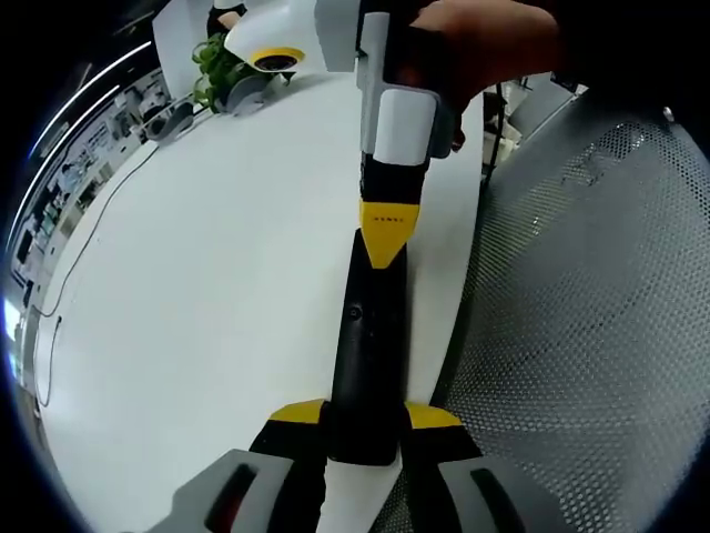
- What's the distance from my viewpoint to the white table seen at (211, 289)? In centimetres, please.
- 15.8 cm
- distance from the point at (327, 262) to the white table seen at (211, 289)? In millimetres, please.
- 99 mm
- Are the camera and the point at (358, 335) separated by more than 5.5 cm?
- yes
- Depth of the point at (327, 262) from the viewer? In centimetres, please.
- 16.6 cm
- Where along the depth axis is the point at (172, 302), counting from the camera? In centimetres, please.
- 15.2 cm
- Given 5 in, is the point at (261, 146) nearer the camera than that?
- no
